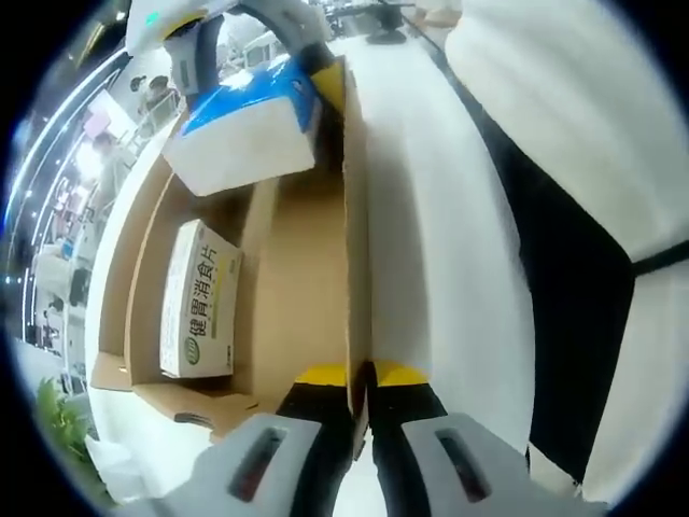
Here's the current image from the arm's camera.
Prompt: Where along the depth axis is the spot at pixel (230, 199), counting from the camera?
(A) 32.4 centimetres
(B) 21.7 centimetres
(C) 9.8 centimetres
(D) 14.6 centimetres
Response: (B)

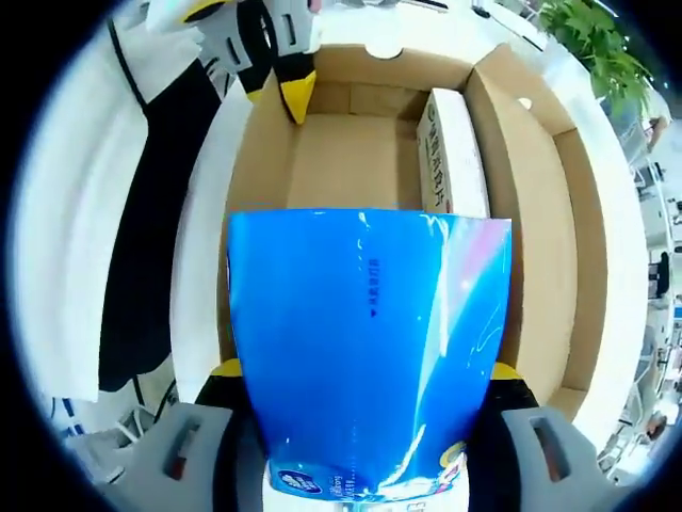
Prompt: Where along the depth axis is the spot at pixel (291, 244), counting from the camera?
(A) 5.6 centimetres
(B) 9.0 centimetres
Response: (A)

